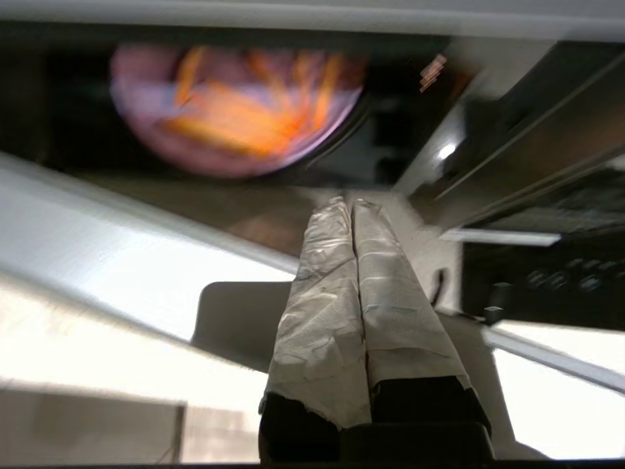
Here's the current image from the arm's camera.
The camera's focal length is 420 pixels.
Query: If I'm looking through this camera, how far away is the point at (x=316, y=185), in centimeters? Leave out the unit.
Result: 39.9
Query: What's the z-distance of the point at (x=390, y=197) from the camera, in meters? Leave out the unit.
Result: 0.404
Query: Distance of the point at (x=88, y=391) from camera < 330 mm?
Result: no
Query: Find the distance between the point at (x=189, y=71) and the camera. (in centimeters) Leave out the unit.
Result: 34.6
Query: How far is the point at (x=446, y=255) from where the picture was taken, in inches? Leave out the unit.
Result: 15.9
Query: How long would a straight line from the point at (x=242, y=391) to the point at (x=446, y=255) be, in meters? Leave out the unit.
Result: 0.232
